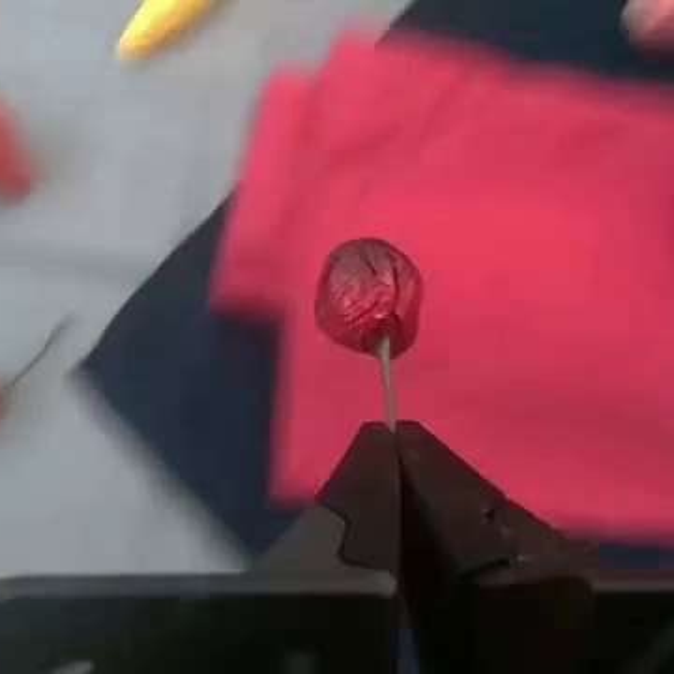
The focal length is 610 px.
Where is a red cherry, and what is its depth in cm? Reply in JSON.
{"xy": [369, 296], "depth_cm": 11.0}
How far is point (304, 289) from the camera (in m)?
0.186
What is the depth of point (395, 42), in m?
0.210
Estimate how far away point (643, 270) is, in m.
0.190
